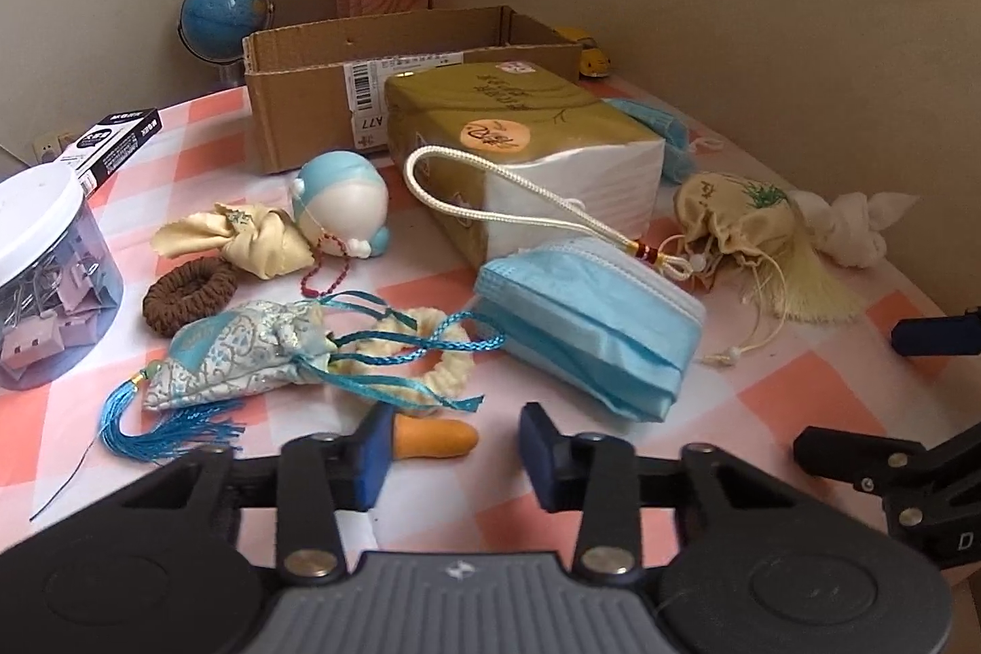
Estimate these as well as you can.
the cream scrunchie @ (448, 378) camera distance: 174 millimeters
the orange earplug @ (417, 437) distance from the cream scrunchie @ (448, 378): 26 millimeters
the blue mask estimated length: 80 millimeters
